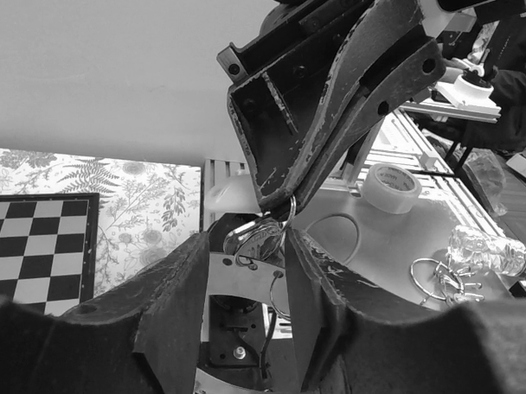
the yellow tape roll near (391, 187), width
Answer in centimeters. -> about 10.3 centimetres
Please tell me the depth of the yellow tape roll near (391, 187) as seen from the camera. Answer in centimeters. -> about 72.1 centimetres
